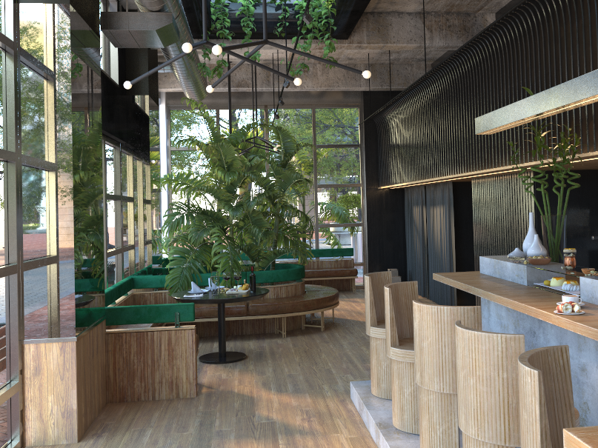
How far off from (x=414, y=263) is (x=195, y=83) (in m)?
5.51

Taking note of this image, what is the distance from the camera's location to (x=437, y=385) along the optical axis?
3694mm

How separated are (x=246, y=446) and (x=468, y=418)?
225cm

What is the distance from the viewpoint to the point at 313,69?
41.0 feet

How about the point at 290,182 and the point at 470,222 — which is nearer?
the point at 290,182

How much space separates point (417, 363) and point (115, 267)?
5.85 metres

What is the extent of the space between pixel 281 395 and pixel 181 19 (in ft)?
12.4

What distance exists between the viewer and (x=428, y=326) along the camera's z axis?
12.2ft

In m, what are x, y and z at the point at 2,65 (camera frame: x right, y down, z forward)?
(-2.14, -1.15, 4.81)

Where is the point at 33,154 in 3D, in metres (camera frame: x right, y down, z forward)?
(-1.96, -0.52, 4.97)

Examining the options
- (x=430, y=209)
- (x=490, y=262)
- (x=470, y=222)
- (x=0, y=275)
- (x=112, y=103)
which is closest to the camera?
(x=0, y=275)

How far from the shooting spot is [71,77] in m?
4.99

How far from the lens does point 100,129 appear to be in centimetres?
596

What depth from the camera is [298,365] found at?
7151mm

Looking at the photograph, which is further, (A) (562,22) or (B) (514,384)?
(A) (562,22)

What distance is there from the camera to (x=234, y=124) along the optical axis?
1327 cm

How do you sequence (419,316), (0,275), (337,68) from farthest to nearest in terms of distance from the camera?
(337,68) → (0,275) → (419,316)

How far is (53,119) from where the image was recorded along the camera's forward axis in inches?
196

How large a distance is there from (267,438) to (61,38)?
132 inches

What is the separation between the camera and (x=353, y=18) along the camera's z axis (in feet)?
26.6

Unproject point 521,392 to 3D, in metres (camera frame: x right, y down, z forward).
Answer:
(0.79, 0.60, 2.33)

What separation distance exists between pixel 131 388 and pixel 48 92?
270 cm
